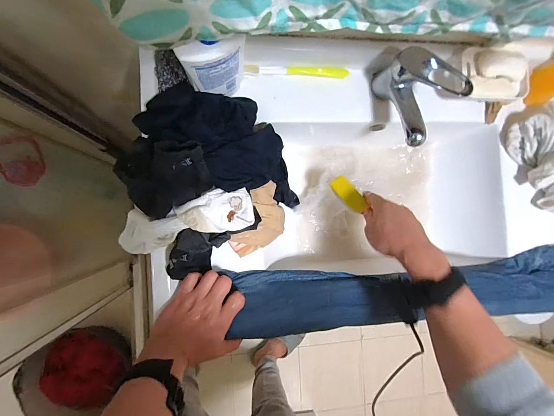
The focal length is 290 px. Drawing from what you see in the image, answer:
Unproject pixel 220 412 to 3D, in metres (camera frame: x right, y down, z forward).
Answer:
(-0.248, 0.898, 1.274)

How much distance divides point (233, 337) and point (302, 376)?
1089 mm

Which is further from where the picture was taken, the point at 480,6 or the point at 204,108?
the point at 204,108

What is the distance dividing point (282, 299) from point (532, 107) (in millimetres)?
622

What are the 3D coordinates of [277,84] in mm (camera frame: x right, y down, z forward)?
(0, -219, 514)

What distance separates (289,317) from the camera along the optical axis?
480 millimetres

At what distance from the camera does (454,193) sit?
63.0 cm

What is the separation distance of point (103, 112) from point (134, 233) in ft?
1.351

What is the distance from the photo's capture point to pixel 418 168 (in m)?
0.665

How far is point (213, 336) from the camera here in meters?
0.426

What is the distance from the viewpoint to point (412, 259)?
39.0 centimetres

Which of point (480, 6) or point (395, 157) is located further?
point (395, 157)

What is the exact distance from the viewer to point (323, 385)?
1.383 meters

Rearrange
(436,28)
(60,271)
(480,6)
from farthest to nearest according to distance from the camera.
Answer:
(60,271)
(436,28)
(480,6)

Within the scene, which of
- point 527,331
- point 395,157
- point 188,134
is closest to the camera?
point 188,134

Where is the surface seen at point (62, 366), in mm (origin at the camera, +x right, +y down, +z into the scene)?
(-875, 646, 1183)

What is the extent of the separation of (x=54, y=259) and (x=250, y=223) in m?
1.084

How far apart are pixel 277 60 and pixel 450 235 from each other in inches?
19.93

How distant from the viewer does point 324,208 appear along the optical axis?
600mm

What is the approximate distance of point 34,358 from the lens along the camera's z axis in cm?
111.4

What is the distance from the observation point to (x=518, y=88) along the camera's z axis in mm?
524

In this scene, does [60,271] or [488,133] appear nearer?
[488,133]

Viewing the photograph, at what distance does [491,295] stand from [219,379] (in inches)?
46.32
